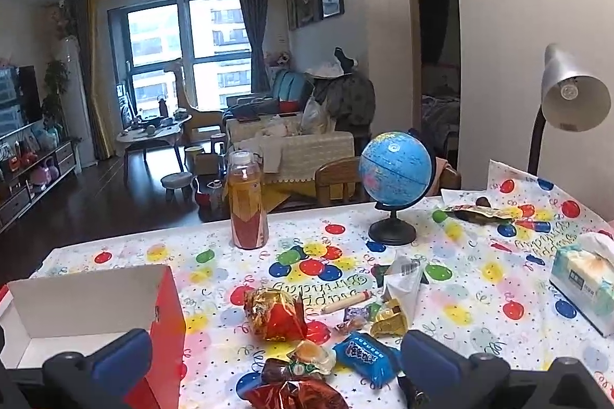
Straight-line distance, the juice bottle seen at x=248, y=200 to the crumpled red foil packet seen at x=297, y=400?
About 42.2 centimetres, straight-line.
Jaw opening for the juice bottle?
Around 6.5 centimetres across.
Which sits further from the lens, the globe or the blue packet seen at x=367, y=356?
The more distant is the globe.
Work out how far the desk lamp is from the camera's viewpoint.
It's roughly 50.9 centimetres from the lens.
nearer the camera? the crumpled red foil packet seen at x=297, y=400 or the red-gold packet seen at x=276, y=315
The crumpled red foil packet is the nearer one.
